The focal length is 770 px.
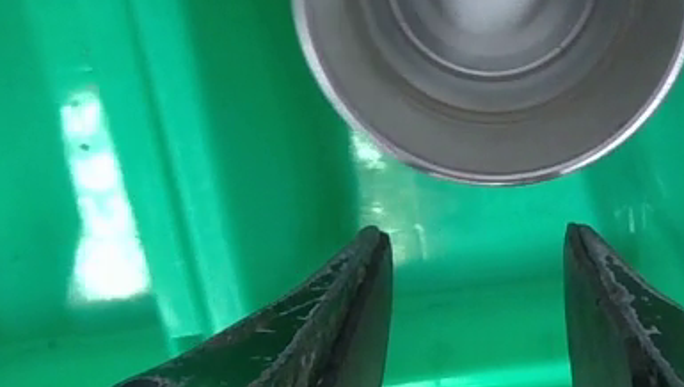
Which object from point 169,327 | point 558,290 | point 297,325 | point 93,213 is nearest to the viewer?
point 297,325

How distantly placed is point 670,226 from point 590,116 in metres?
0.05

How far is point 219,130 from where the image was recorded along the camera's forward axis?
0.563ft

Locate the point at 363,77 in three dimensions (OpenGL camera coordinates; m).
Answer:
(0.005, 0.023, -0.155)

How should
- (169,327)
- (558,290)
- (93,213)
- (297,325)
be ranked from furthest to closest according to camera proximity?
1. (93,213)
2. (558,290)
3. (169,327)
4. (297,325)

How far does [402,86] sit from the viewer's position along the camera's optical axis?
156 millimetres

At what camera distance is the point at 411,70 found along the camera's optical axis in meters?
0.16

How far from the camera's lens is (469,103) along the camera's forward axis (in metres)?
0.15

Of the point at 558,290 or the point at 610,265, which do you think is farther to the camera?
the point at 558,290

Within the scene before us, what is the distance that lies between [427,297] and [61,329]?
12.4 centimetres

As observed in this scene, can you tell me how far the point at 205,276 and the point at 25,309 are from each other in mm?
129

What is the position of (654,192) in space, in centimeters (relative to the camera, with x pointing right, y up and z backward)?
(7.9, 0.0, -18.5)

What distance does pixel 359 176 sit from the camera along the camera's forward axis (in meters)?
0.25

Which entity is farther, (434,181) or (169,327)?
(434,181)

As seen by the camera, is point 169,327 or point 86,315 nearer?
point 169,327

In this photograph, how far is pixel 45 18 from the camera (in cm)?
24.9

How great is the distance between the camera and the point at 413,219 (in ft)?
0.81

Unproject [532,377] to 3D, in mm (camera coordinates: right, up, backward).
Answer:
(53, -51, -212)

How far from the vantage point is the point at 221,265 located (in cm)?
17.7

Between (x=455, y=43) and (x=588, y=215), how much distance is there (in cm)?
10.8

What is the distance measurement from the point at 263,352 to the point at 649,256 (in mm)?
141

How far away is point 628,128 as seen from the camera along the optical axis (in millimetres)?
142
